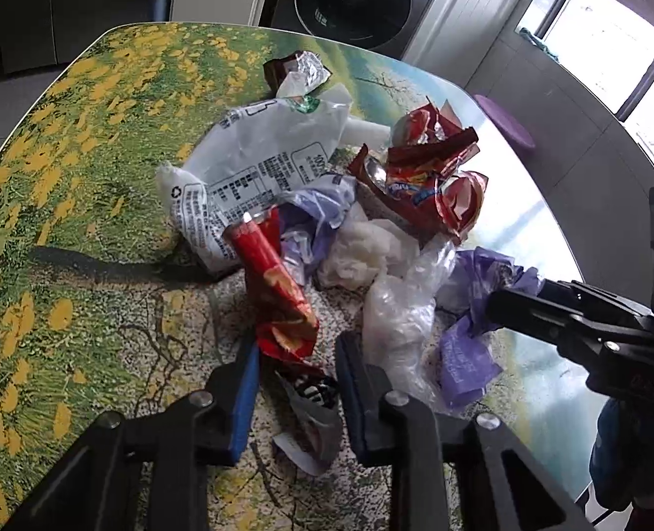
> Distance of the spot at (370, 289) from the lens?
0.145 m from the camera.
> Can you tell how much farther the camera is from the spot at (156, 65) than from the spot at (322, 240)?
Something like 0.079 m.
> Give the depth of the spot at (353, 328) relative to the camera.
Its depth is about 0.149 m.
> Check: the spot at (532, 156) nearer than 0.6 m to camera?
no
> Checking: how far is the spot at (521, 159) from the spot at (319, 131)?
Around 1.090 m, point to point.
